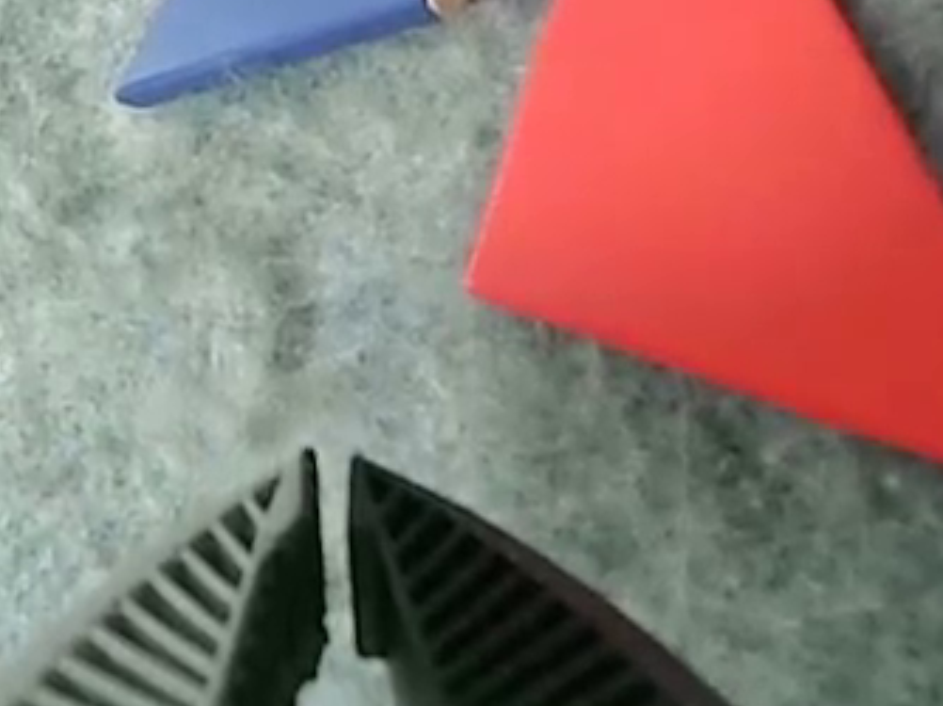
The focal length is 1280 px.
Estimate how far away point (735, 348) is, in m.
0.117
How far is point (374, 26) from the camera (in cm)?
13.5
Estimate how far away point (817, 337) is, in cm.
11.4
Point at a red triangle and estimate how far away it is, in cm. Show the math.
Position in the image: (721, 207)
Endpoints: (520, 312), (891, 103)
Size in pixels = √((891 - 520)² + (312 - 103)²) = 426 px
Physical size ≈ 3.9 cm
Depth = focal length · physical size / size in pixels = 1280 · 3.9 / 426 = 11.7 cm
